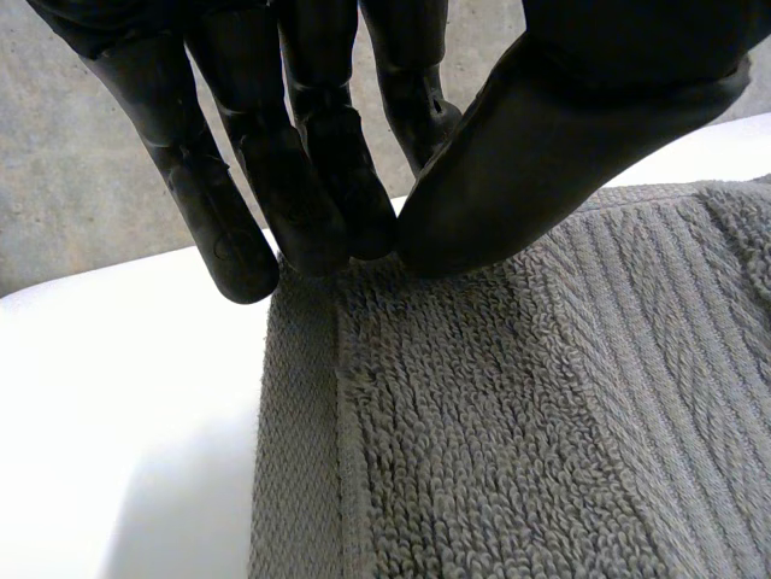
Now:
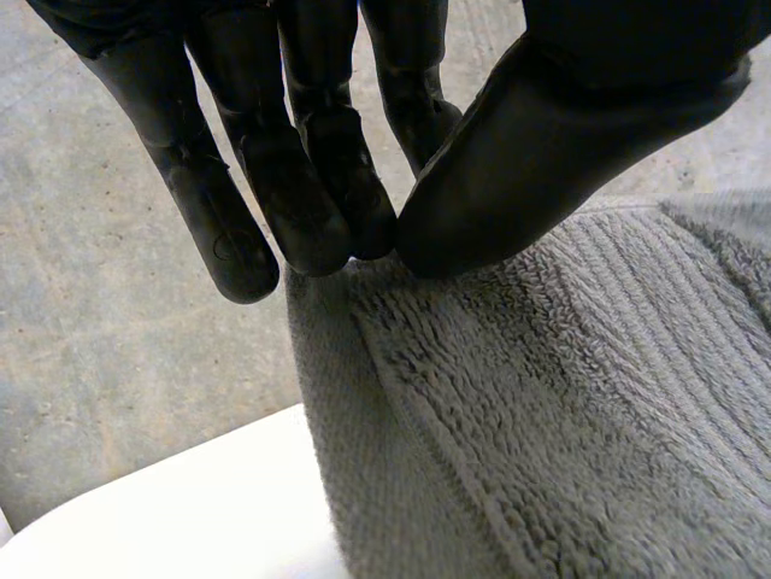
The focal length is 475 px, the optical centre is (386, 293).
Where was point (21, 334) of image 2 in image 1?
out of view
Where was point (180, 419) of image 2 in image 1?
[131, 235]
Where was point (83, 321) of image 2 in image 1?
[51, 140]
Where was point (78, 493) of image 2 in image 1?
[46, 280]
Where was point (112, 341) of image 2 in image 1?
[76, 162]
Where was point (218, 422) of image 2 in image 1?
[164, 242]
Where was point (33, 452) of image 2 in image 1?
[7, 242]
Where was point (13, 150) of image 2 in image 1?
out of view
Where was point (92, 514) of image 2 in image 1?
[62, 291]
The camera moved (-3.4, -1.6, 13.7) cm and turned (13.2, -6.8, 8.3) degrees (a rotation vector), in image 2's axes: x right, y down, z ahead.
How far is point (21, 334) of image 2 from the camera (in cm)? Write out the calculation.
Same point in image 1: out of view, so can't triangulate
Depth by eye ≈ 40.0 cm
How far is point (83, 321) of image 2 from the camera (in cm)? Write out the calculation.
Same point in image 1: (51, 140)
Lens distortion: small
Without the rotation = (51, 140) rotated by (-13.2, 6.8, -8.3) degrees = (130, 301)
Parallax in x = 130 − 83 = 47 px
Pixels from centre = 130 − 386 = -256 px
Depth = (focal length × move right − pixels from centre × move ahead) ÷ parallax = (475 × (-3.4) − (-256) × 13.7) ÷ 47 = (-1615 − (-3507.2)) ÷ 47 = 1892.2 ÷ 47 = 40.3 cm
